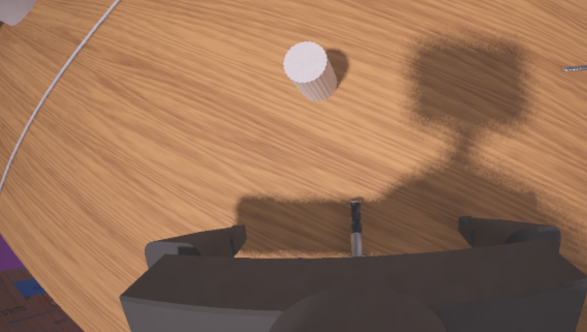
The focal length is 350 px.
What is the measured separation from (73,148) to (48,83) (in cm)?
7.5

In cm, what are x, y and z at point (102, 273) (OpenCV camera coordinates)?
(-13.3, 7.3, 20.7)

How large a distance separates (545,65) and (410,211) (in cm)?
11.0

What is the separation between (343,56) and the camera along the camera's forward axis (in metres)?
0.175

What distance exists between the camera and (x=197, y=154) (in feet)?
0.631

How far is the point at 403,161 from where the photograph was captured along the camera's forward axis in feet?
0.534

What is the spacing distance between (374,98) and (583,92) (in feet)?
0.394

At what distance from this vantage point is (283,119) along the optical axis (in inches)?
7.11

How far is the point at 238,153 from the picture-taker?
18.6cm

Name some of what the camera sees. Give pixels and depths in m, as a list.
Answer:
- cap (310, 70): 0.145 m
- bolt (356, 230): 0.159 m

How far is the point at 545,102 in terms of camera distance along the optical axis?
0.144m

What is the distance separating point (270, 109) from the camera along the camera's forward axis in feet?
0.600

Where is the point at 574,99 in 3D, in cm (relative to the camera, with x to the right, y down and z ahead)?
(14.9, -3.5, 13.9)

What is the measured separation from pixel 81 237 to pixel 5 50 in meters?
0.244

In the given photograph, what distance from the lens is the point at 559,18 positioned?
5.64 inches
